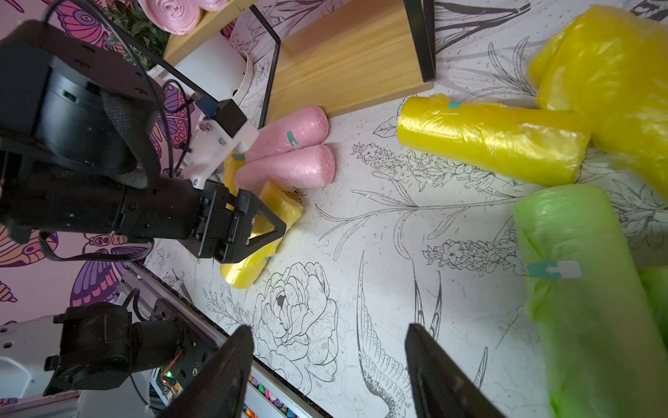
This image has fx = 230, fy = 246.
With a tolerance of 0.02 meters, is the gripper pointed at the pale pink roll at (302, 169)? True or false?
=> False
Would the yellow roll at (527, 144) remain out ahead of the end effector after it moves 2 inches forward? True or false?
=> True
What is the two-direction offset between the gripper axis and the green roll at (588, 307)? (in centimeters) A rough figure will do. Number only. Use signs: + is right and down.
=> 15, 2
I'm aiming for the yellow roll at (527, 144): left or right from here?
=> right
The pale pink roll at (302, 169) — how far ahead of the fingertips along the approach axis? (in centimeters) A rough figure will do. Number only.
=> 22
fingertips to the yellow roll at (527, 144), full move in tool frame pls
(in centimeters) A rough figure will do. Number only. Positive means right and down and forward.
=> 14, -5, 11
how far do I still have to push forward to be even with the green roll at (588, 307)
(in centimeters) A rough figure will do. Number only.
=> 4
